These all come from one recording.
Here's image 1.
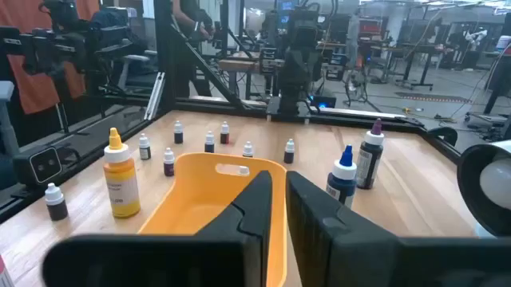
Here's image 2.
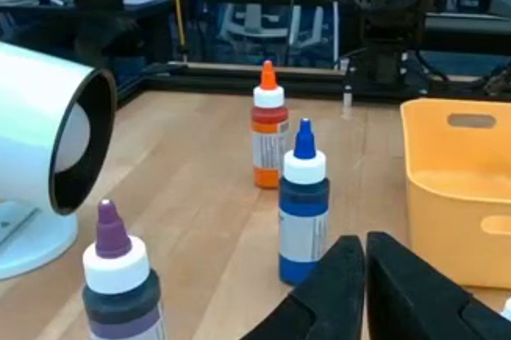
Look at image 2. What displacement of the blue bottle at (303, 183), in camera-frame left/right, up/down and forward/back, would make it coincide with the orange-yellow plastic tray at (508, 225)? 138 mm right, 29 mm down, 16 mm forward.
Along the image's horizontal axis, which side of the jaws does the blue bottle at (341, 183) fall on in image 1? Right.
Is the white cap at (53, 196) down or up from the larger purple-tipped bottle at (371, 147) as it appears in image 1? Down.
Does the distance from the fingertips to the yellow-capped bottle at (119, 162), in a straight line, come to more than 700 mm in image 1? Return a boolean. False
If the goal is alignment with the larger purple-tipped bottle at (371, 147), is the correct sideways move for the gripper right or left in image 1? Right.
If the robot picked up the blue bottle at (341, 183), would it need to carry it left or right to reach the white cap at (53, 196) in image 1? Left.
